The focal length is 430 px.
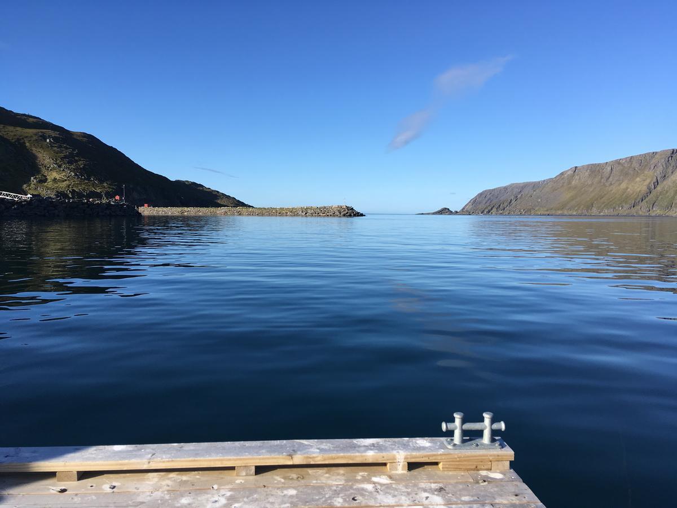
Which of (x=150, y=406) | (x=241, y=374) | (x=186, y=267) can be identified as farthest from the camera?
(x=186, y=267)

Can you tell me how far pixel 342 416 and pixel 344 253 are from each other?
22427 millimetres

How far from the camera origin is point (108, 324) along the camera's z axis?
10469 millimetres

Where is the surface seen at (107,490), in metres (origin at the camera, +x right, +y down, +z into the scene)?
(-2.03, 2.08, 3.76)

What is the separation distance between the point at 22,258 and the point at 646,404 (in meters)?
27.1

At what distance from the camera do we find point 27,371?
7.36 m

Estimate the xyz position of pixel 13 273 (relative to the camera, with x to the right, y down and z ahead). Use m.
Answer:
(-13.90, 0.83, 18.30)

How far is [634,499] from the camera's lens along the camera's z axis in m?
4.22

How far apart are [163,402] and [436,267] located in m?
16.9

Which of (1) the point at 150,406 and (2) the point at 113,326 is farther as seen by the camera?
(2) the point at 113,326

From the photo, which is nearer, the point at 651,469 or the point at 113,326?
the point at 651,469

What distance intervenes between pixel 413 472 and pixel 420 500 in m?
0.47

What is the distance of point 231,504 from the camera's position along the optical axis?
3.54 metres

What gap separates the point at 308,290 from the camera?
14.8 m

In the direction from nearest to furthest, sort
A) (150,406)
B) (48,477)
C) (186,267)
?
1. (48,477)
2. (150,406)
3. (186,267)

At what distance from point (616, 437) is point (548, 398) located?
3.73 ft

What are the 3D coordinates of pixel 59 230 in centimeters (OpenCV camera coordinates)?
(-2974, -250, 4556)

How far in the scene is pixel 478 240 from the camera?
141 feet

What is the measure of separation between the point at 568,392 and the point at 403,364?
2655mm

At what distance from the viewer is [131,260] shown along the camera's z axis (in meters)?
23.5

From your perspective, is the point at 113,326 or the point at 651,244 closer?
the point at 113,326

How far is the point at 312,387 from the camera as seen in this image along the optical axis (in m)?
6.68

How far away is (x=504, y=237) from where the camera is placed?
157 ft
